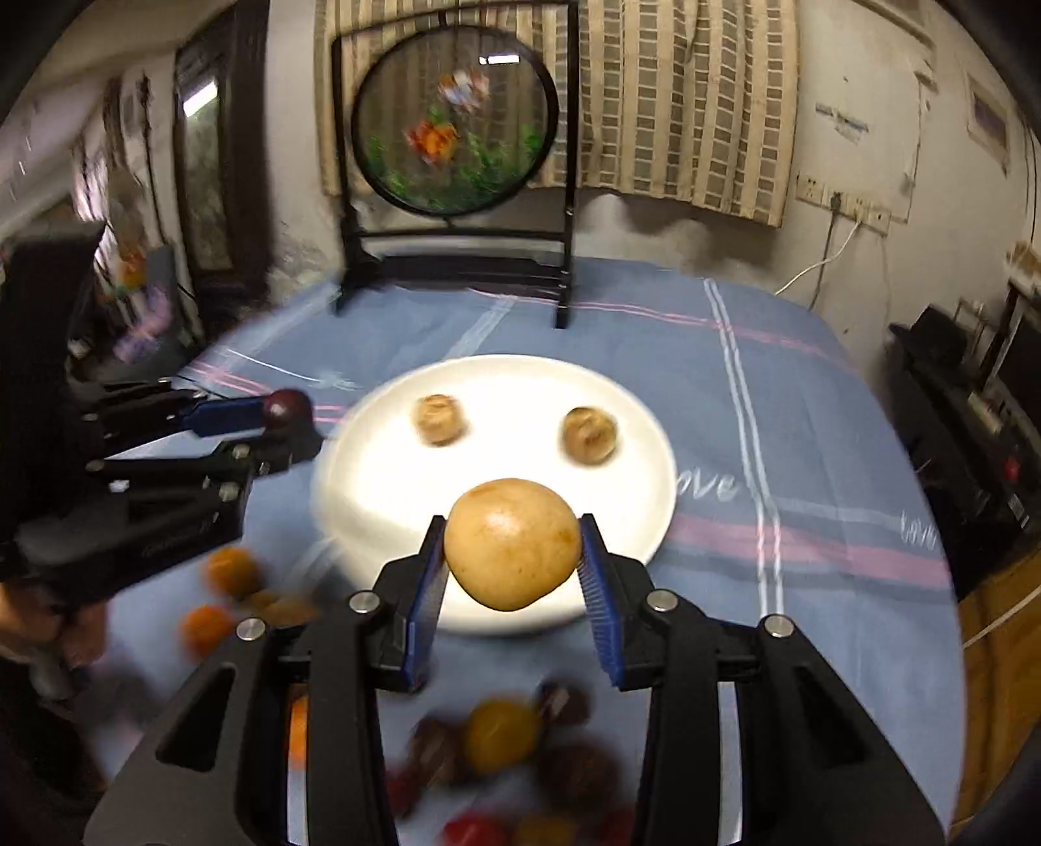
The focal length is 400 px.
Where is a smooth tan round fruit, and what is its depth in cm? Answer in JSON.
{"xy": [513, 544], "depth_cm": 9.5}
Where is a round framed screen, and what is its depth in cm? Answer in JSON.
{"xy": [456, 131], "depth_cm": 42.1}
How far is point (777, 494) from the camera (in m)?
0.27
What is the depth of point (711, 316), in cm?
48.9
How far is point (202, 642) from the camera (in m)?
0.15
